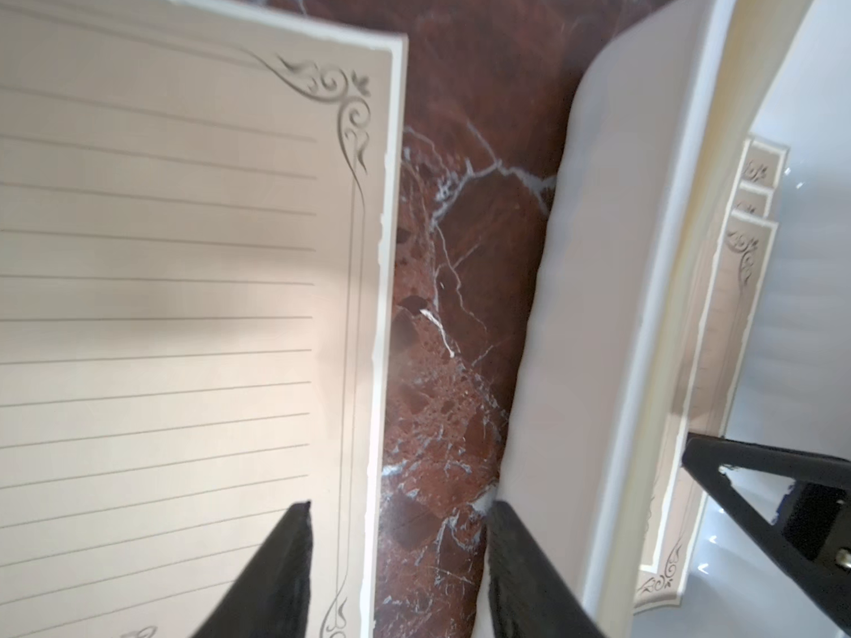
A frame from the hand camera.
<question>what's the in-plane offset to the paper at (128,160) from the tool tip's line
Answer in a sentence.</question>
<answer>The gripper is lined up with the paper at (128,160) once it moves 8 cm to the left and 7 cm up.</answer>
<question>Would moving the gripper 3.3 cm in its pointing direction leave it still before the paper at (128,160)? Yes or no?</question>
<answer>Yes</answer>
